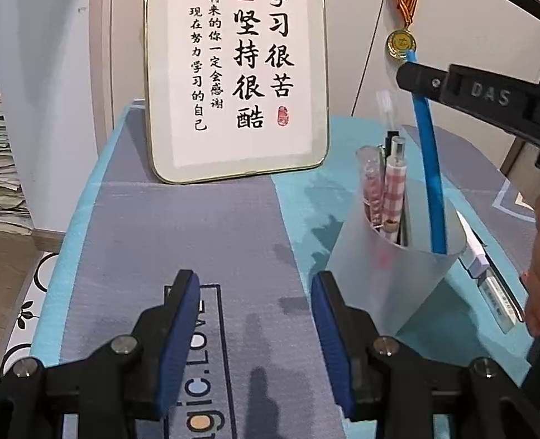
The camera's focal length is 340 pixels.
the framed calligraphy sign at [235, 64] distance from viewpoint = 30.4 centimeters.
the blue pen at [426, 147] distance from viewpoint = 18.5 centimeters.
the translucent white pen cup at [386, 275] distance from viewpoint = 17.8 centimeters.
the surface at [221, 230] distance from viewpoint = 28.3 centimeters.
